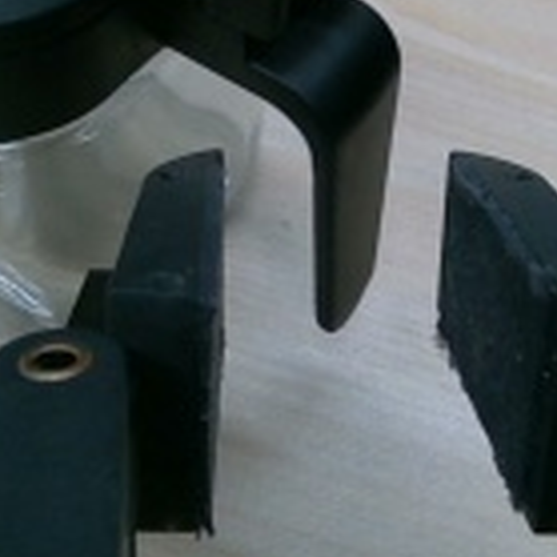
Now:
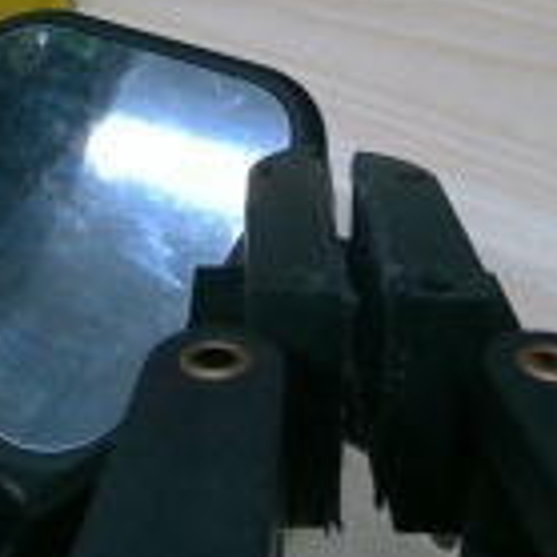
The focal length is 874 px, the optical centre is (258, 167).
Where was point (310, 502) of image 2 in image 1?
on the gripper
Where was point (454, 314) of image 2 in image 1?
on the gripper
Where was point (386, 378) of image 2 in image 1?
on the gripper
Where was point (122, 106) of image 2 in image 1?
moved
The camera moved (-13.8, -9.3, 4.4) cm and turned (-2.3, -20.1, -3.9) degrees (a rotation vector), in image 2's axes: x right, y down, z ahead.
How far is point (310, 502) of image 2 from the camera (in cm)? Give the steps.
Match in image 1: it moves with the camera, so can't triangulate
Depth by eye: about 7.7 cm
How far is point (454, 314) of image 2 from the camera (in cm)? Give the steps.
Match in image 1: it moves with the camera, so can't triangulate
Depth by eye: about 7.5 cm
